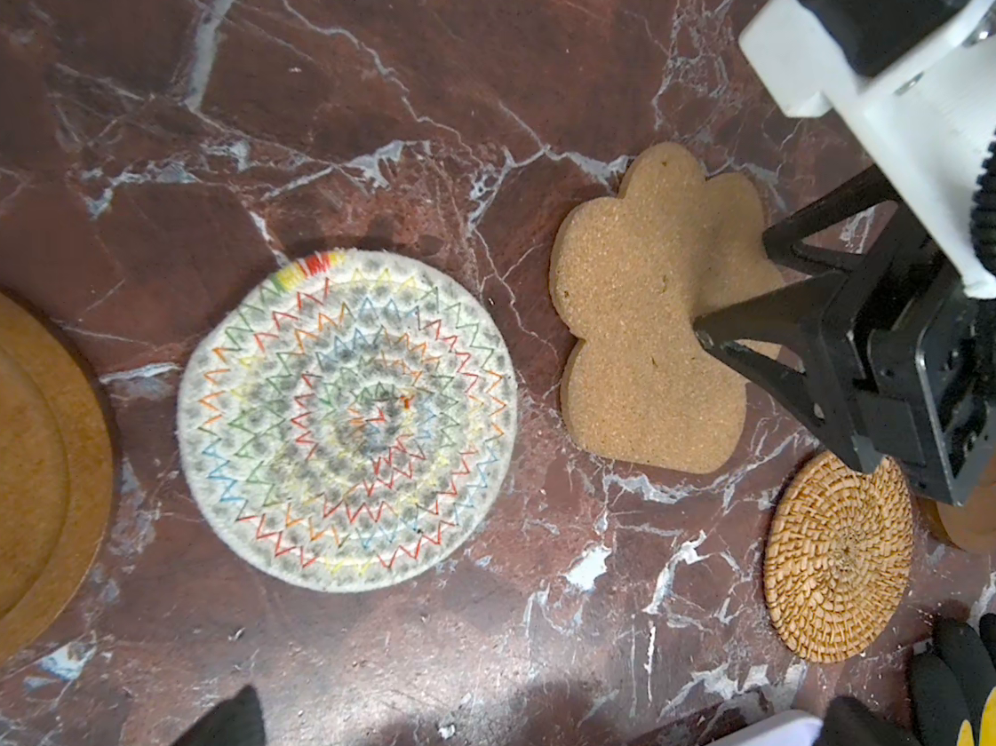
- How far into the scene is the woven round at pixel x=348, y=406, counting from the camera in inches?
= 7.7
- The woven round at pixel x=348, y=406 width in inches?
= 4.2
